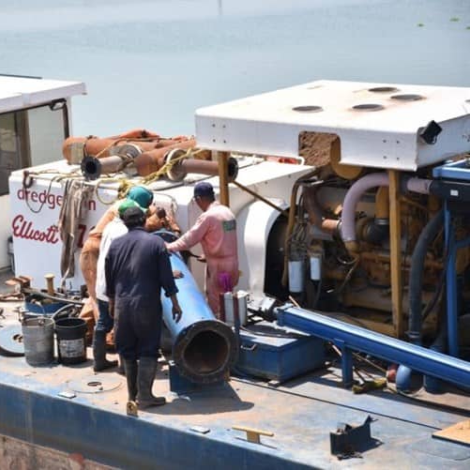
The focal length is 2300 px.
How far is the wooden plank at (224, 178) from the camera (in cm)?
1520.3
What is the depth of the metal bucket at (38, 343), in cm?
1493.7
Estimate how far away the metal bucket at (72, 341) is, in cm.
1480.5
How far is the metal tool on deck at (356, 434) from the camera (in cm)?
1164.1
